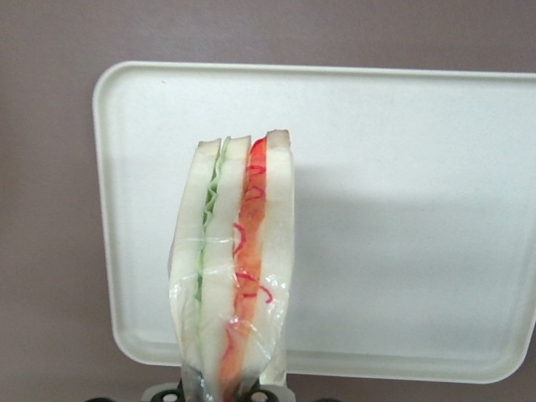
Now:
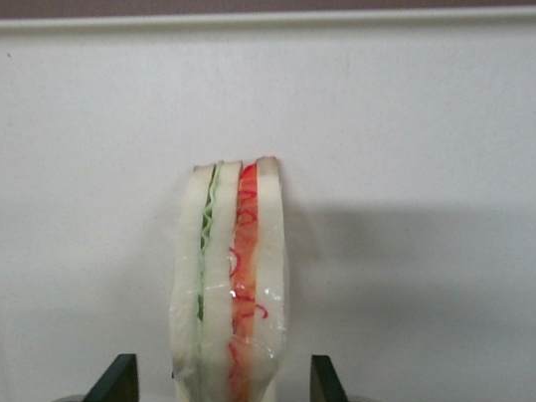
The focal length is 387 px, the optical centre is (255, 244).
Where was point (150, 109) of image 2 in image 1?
[258, 123]
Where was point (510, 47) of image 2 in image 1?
[498, 94]
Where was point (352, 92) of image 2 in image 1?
[394, 118]
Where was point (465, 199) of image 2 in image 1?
[463, 191]
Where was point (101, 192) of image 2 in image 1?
hidden
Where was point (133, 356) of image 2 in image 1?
on the gripper
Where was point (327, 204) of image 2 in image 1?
[372, 191]
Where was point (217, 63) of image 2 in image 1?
[306, 94]
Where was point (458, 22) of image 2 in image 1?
[466, 77]
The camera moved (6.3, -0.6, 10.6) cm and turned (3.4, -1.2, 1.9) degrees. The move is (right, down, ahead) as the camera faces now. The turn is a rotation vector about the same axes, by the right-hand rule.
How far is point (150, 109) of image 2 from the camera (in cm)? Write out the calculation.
Same point in image 1: (258, 123)
Lens distortion: small
With the camera's turn undone = (258, 123) rotated by (-3.4, 1.2, -1.9) degrees = (262, 148)
Parallax in x = 262 - 150 = 112 px
Pixels from centre = 262 - 255 = 7 px
Depth = (focal length × move right - pixels from centre × move ahead) / parallax = (387 × 6.3 - 7 × 10.6) / 112 = (2438.1 - 74.2) / 112 = 2363.9 / 112 = 21.1 cm
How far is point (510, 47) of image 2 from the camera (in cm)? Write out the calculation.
Same point in image 1: (498, 94)
Lens distortion: small
With the camera's turn undone = (498, 94) rotated by (-3.4, 1.2, -1.9) degrees = (499, 110)
Parallax in y = 110 - 47 = 63 px
Pixels from centre = 110 - 244 = -134 px
Depth = (focal length × move down - pixels from centre × move ahead) / parallax = (387 × (-0.6) - (-134) × 10.6) / 63 = (-232.2 - (-1420.4)) / 63 = 1188.2 / 63 = 18.9 cm
